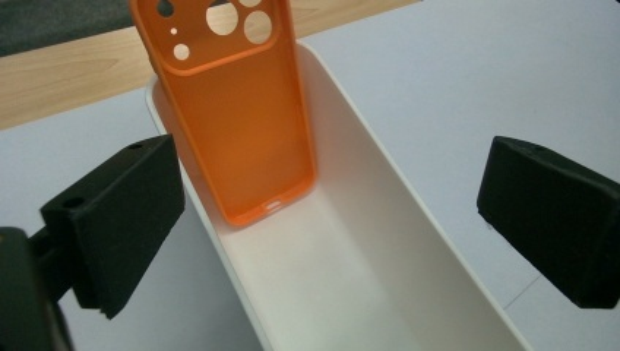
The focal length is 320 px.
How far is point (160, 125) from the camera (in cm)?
14.8
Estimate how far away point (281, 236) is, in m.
0.228
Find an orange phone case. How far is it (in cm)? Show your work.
Location: (227, 72)
Edges: (172, 115), (302, 93)
Size in pixels = √((302 − 172)² + (115 − 93)²) = 132 px
Real size ≈ 7.7 cm
Distance from the camera = focal length × real size / size in pixels = 320 × 7.7 / 132 = 18.7 cm
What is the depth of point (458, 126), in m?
0.303
